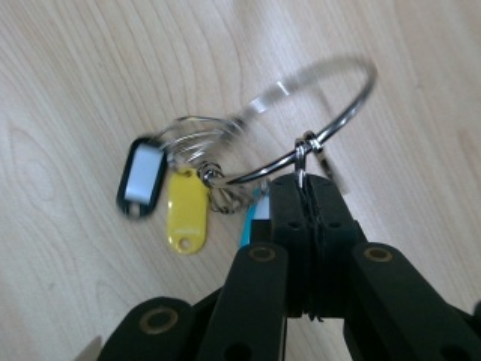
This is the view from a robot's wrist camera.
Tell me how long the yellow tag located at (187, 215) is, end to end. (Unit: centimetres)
4.6 centimetres
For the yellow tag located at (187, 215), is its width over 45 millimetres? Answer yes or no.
No
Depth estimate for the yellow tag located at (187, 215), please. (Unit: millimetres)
176 millimetres
